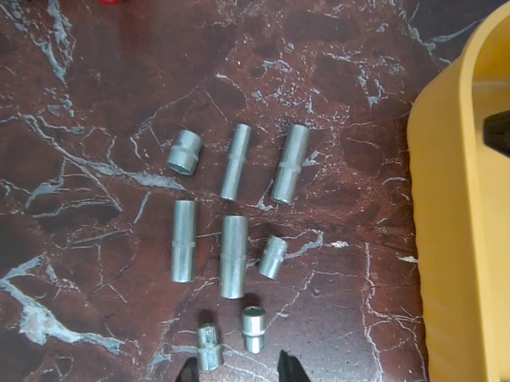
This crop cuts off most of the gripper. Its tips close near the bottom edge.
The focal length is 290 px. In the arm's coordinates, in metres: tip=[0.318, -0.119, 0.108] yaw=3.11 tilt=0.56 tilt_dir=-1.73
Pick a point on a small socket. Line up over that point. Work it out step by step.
Small socket: pixel (254, 316)
Going straight down, the gripper lands at: (229, 300)
Error right in the picture: about 0.014 m
Error up in the picture: about -0.007 m
Picture right, in the arm's axes = (cos(yaw), sin(yaw)) = (cos(3.11), sin(3.11)) = (-1.000, 0.032)
Picture up, in the arm's axes = (-sin(yaw), cos(yaw)) = (-0.032, -1.000)
Move = error right * picture right + error up * picture up = 0.014 * (-1.000, 0.032) + (-0.007) * (-0.032, -1.000) = (-0.014, 0.007) m
New position = tip + move = (0.318, -0.119) + (-0.014, 0.007) = (0.304, -0.112) m
Length of the move = sqrt((-0.014)^2 + 0.007^2) = 0.016 m
Lined up before the move (within 0.02 m)? 0.016 < 0.02, so yes
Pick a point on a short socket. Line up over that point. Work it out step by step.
Short socket: pixel (182, 158)
Going straight down, the gripper lands at: (229, 300)
Error right in the picture: about -0.030 m
Error up in the picture: about 0.084 m
Picture right, in the arm's axes = (cos(yaw), sin(yaw)) = (cos(3.11), sin(3.11)) = (-1.000, 0.032)
Picture up, in the arm's axes = (-sin(yaw), cos(yaw)) = (-0.032, -1.000)
Move = error right * picture right + error up * picture up = -0.030 * (-1.000, 0.032) + 0.084 * (-0.032, -1.000) = (0.027, -0.085) m
New position = tip + move = (0.318, -0.119) + (0.027, -0.085) = (0.345, -0.204) m
Length of the move = sqrt(0.027^2 + (-0.085)^2) = 0.089 m
Lined up before the move (within 0.02 m)? 0.089 >= 0.02, so no
